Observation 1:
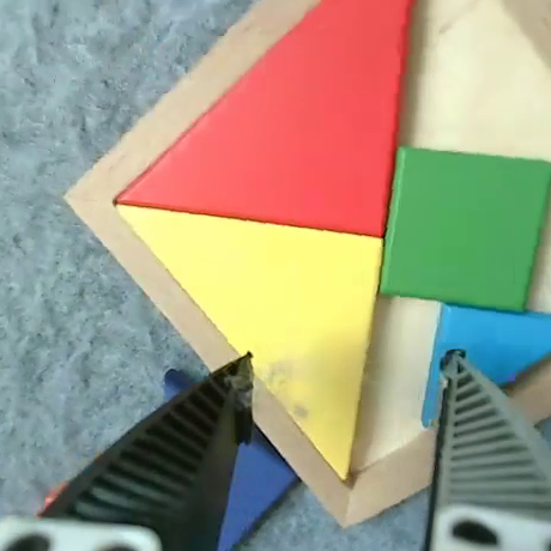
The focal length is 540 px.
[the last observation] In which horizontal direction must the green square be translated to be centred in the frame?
Left
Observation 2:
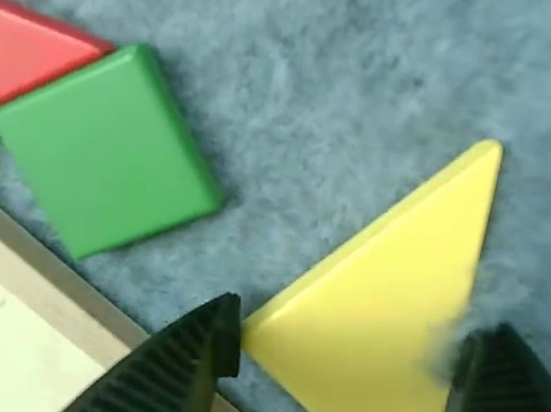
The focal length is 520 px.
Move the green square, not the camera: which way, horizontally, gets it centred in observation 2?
Right
